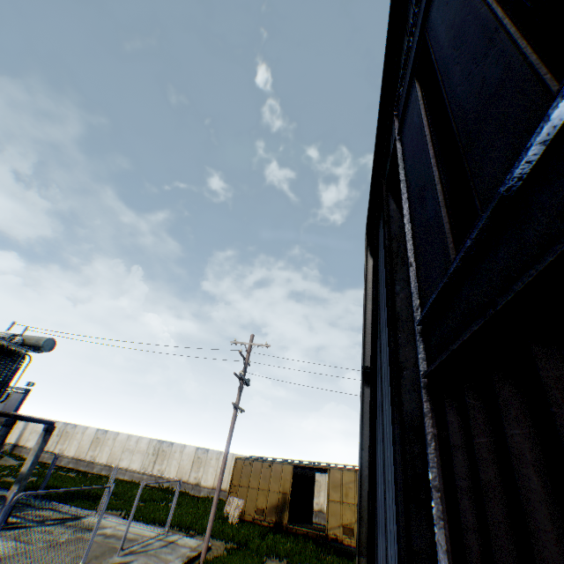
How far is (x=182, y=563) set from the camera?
10531 mm

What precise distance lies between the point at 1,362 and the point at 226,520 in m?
15.8

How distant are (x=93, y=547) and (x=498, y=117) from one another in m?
16.3

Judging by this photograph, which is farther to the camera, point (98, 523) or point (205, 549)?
point (205, 549)

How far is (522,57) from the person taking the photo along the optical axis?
1.89m

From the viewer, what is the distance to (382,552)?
6.04 m

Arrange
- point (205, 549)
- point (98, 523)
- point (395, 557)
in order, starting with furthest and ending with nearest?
point (205, 549)
point (98, 523)
point (395, 557)

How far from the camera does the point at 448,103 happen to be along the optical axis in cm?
325

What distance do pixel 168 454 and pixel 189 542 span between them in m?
16.3

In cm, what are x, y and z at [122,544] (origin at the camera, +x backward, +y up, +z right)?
(-1028, -956, -580)

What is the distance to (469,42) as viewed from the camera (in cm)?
281

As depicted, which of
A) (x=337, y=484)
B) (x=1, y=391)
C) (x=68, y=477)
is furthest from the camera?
(x=68, y=477)

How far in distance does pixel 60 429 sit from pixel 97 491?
15640 millimetres

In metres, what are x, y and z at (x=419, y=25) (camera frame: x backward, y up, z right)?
(-4.98, 4.52, 2.42)

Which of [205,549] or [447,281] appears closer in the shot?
[447,281]

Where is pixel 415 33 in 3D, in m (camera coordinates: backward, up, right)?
(-5.22, 4.59, 2.47)

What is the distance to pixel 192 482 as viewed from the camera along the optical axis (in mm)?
25422

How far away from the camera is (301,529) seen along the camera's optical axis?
53.4ft

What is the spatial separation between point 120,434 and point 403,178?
34.4 meters

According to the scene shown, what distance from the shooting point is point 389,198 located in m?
7.89

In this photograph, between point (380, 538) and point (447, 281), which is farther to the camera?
point (380, 538)

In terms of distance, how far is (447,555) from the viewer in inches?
100

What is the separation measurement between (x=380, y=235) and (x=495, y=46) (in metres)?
7.14
